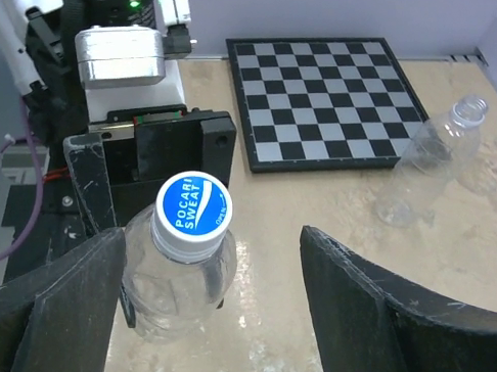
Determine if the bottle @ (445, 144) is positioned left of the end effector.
Nope
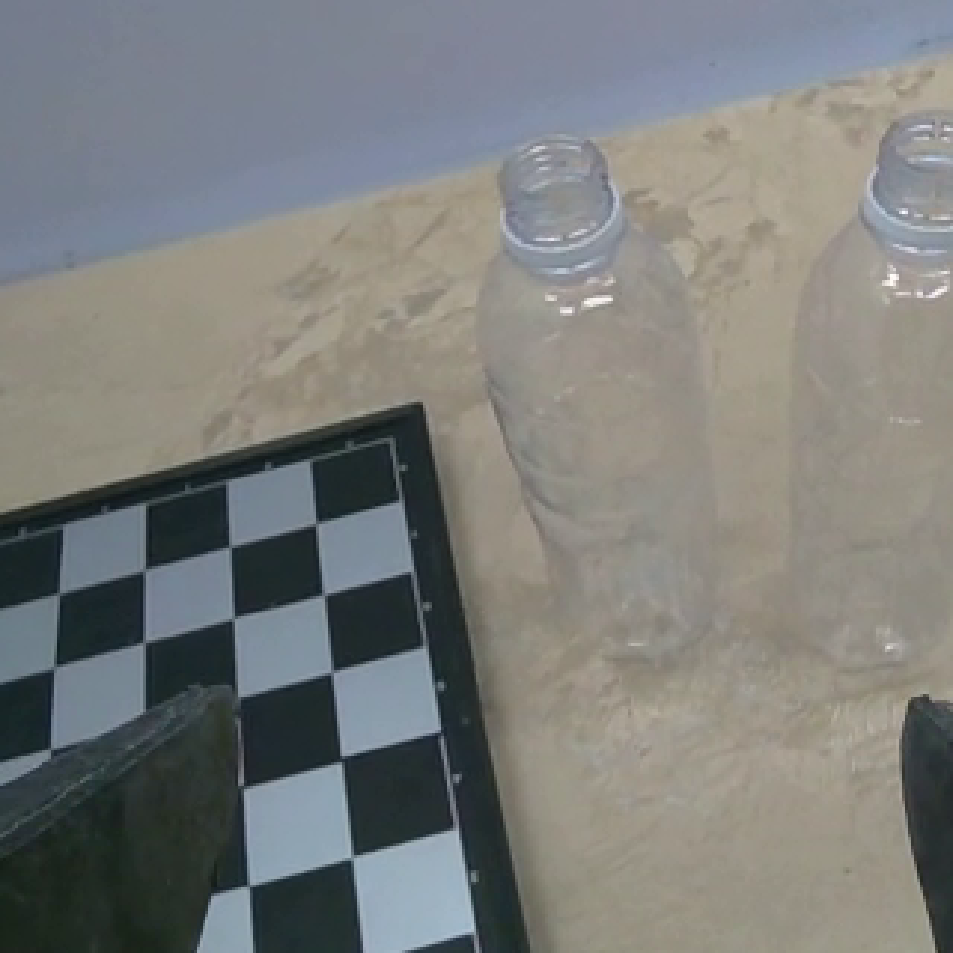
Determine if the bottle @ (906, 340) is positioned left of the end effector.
Nope
